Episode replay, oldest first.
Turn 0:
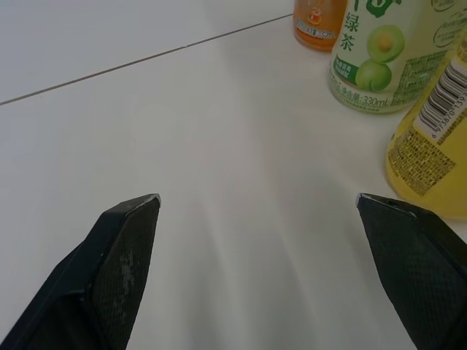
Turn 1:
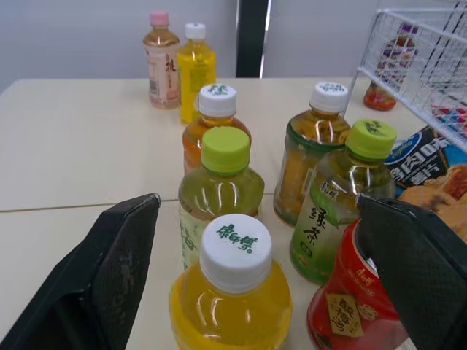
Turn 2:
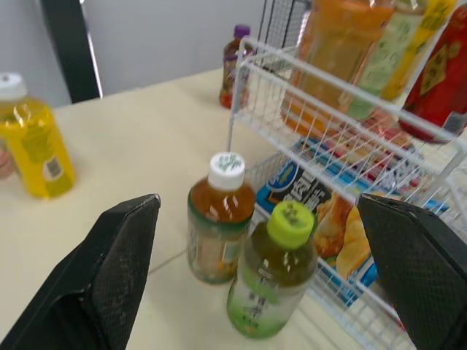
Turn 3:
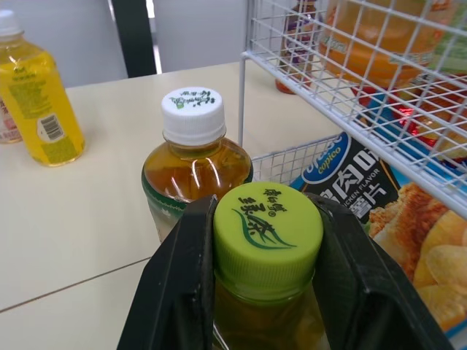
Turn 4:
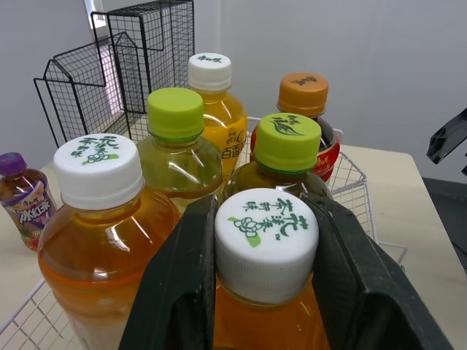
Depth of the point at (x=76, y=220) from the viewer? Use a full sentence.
Measured from the camera, the point at (x=76, y=220) is 11.6 centimetres away.
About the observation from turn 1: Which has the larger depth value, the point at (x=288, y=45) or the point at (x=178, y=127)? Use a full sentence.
Of the point at (x=288, y=45) and the point at (x=178, y=127), the one farther from the camera is the point at (x=288, y=45).
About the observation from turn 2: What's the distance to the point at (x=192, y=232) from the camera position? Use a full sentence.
As far as I can tell, the point at (x=192, y=232) is 27.1 centimetres from the camera.
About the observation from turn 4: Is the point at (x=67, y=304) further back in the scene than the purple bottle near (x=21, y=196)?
No
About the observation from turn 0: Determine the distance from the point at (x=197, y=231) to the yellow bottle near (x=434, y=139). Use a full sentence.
The straight-line distance between the point at (x=197, y=231) and the yellow bottle near (x=434, y=139) is 12.0 centimetres.
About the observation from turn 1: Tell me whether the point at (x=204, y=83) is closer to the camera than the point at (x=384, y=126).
No
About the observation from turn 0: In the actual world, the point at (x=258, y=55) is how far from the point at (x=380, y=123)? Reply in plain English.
Straight-line distance, the point at (x=258, y=55) to the point at (x=380, y=123): 10.9 centimetres.
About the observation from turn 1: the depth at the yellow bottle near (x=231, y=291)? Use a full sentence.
Measured from the camera, the yellow bottle near (x=231, y=291) is 12.1 centimetres away.
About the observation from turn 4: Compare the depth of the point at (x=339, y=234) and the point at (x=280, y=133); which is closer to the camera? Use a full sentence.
Of the point at (x=339, y=234) and the point at (x=280, y=133), the camera is closer to the point at (x=339, y=234).
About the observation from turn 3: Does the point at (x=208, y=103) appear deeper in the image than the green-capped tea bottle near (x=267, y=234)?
Yes
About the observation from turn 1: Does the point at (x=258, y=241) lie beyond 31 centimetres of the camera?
No
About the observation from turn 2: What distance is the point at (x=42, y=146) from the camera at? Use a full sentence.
The picture puts the point at (x=42, y=146) at a depth of 33.0 centimetres.
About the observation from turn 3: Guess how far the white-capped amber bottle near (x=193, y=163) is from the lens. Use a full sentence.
Relative to the camera, the white-capped amber bottle near (x=193, y=163) sits at a depth of 14.1 centimetres.
